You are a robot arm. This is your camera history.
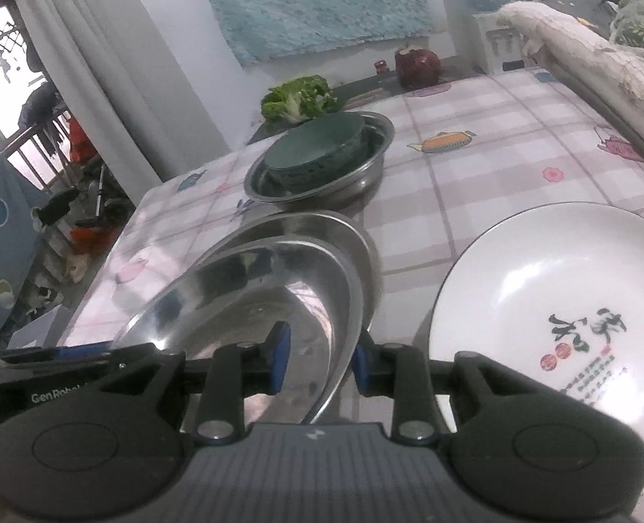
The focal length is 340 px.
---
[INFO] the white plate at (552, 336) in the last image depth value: 167 millimeters
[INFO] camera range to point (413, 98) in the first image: 472 millimeters
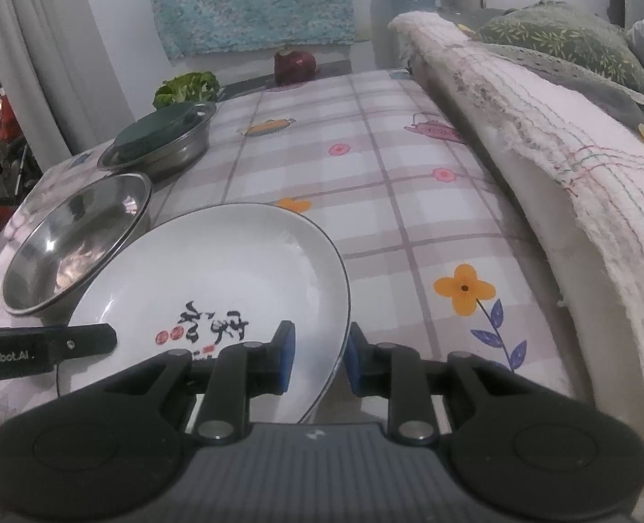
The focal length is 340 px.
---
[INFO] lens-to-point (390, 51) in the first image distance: 1760 millimeters
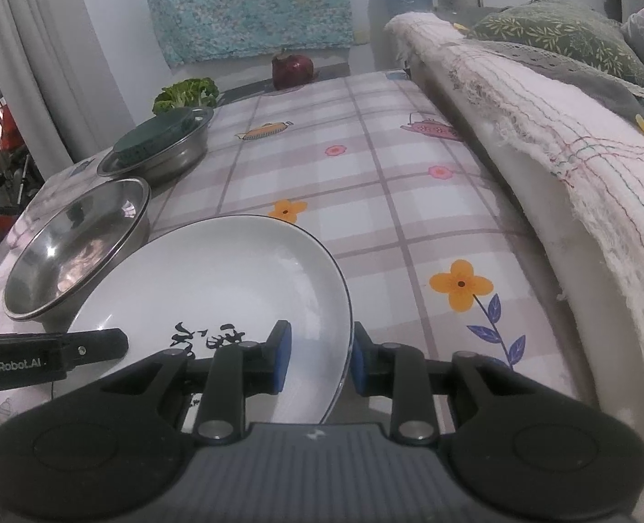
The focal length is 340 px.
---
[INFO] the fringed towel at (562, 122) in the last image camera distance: 189 millimeters
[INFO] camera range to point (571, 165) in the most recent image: 162 millimeters
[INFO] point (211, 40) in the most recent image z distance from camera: 1744 millimeters
